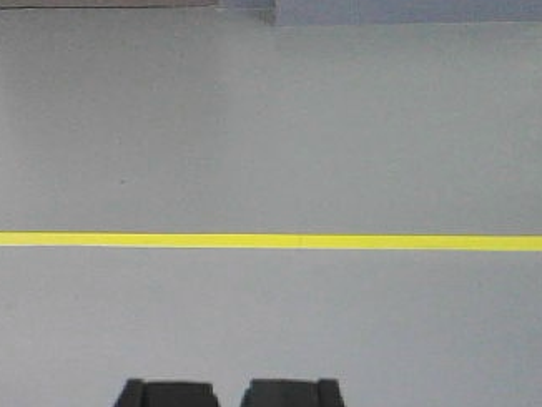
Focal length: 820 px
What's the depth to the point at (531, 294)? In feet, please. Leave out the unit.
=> 5.1
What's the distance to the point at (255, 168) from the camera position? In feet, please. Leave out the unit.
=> 6.7
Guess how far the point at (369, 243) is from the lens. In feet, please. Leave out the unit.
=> 5.7
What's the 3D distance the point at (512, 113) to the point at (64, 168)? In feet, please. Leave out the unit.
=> 3.9
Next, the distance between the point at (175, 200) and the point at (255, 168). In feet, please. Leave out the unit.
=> 0.8
